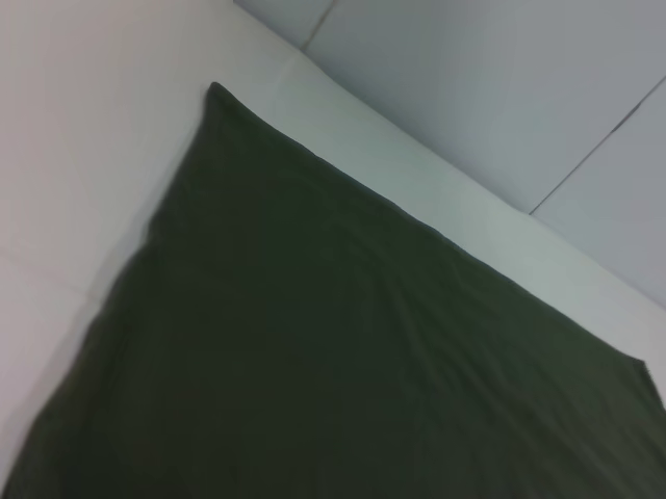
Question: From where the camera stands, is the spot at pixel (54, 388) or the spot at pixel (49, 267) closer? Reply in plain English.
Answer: Comparing how far the spot at pixel (54, 388) and the spot at pixel (49, 267) are from the camera, the nearer is the spot at pixel (54, 388).

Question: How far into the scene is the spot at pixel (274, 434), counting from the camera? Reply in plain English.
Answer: The distance from the camera to the spot at pixel (274, 434) is 274 mm.

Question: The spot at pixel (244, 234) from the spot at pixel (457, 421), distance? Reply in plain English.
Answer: The distance separating the spot at pixel (244, 234) and the spot at pixel (457, 421) is roughly 167 mm.

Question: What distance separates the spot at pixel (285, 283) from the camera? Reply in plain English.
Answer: From the lens, the spot at pixel (285, 283) is about 369 mm away.

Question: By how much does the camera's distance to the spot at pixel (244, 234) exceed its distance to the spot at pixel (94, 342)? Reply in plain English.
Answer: Along the optical axis, the spot at pixel (244, 234) is offset behind the spot at pixel (94, 342) by 127 mm.

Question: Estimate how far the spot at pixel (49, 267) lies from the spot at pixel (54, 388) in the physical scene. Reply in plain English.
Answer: Measured in 3D, the distance from the spot at pixel (54, 388) to the spot at pixel (49, 267) is 62 mm.

